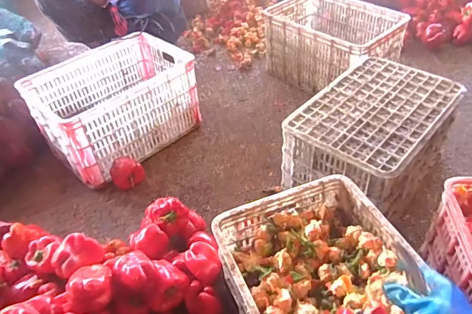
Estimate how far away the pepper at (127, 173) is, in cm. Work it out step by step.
Endpoints: (110, 173), (145, 173)
Real span ≈ 11.6 cm
Apparent span = 145 - 110 = 35 px
Focal length ≈ 390 px
Distance from the camera = focal length · real span / apparent span = 390 · 11.6 / 35 = 129.3 cm
